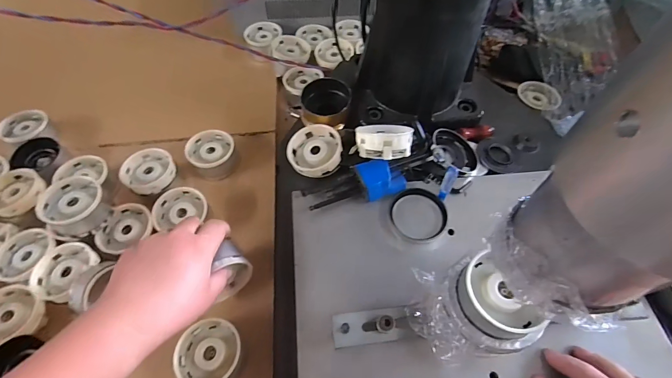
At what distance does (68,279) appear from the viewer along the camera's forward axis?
1.281ft

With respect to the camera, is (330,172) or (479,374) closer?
(479,374)

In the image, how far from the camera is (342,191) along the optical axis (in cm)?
40.6

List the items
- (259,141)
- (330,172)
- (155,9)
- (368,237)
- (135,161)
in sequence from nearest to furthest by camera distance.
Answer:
(368,237) → (330,172) → (135,161) → (259,141) → (155,9)

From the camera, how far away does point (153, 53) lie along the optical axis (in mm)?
603

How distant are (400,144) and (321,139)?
0.106m

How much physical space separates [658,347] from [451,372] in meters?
0.199

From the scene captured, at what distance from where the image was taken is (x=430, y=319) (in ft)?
1.033

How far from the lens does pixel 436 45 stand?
1.218 feet

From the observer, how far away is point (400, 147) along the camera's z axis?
1.315 feet

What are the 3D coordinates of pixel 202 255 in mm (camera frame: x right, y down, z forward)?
(-124, 61, 321)

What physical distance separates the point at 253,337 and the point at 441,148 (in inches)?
12.81

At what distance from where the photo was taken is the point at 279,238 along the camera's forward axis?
1.493ft

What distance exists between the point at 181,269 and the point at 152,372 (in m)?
0.154

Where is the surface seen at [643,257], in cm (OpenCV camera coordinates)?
(13.5, 3.0, 15.2)

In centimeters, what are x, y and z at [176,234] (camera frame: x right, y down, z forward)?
(-14.9, 4.2, 32.3)

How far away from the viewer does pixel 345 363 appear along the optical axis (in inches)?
12.32

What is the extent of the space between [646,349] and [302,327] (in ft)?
1.063

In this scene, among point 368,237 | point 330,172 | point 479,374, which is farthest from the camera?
point 330,172

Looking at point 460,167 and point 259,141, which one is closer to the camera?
point 460,167

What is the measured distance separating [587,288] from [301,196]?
0.960ft

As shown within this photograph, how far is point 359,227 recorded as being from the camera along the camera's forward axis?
1.281ft

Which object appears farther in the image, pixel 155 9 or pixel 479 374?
pixel 155 9
